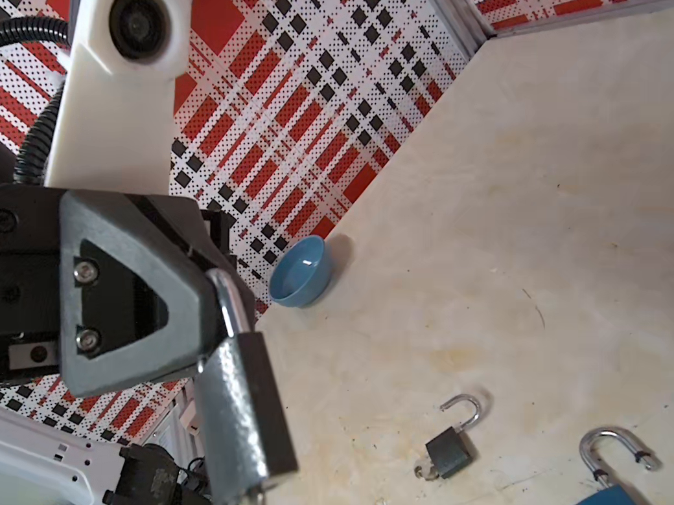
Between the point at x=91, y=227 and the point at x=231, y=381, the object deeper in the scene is the point at x=91, y=227.
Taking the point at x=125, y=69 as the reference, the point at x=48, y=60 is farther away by 0.42m.
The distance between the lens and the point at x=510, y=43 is 0.73m.
